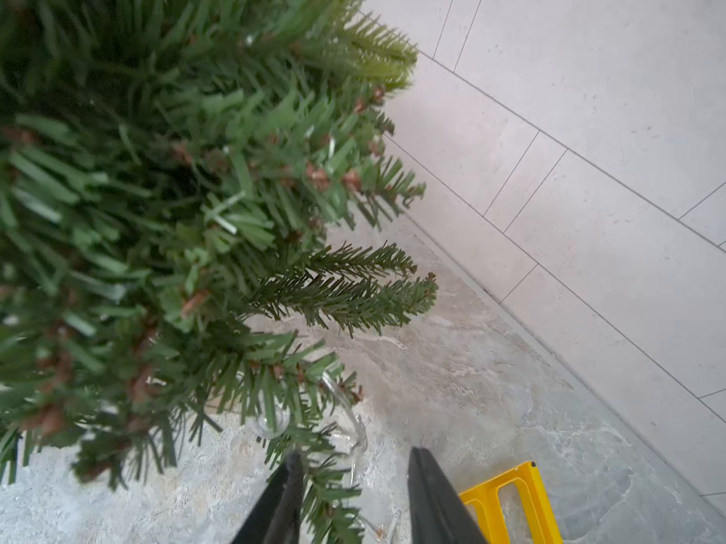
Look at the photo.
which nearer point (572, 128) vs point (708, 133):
Point (708, 133).
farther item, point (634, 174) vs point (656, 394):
Point (656, 394).
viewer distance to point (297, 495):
7.8 cm.
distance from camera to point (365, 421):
31.8 cm.
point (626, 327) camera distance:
37.1 cm.
